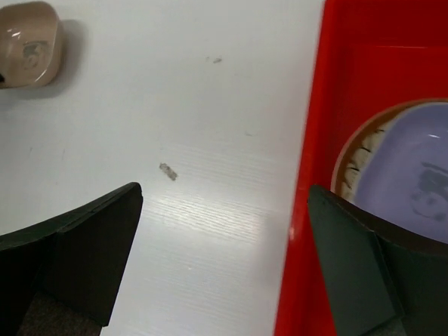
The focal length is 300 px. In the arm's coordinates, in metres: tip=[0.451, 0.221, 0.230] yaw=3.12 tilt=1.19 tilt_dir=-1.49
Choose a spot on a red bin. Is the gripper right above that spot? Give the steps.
Red bin: at (364, 26)
Spot straight below the gripper: (276, 221)
Gap right in the image: about 0.114 m
Gap up in the image: about 0.212 m
Image right, in the arm's axes = (cos(yaw), sin(yaw)) = (cos(3.12), sin(3.12)) = (-1.000, 0.022)
Image up, in the arm's axes = (-sin(yaw), cos(yaw)) = (-0.022, -1.000)
Move = gap right * image right + gap up * image up = 0.114 * (-1.000, 0.022) + 0.212 * (-0.022, -1.000) = (-0.119, -0.209) m
Target = tip + move = (0.451, 0.221) + (-0.119, -0.209) = (0.332, 0.012) m
Distance to move = sqrt((-0.119)^2 + (-0.209)^2) = 0.241 m
Lined up (within 0.02 m)? 0.241 >= 0.02, so no
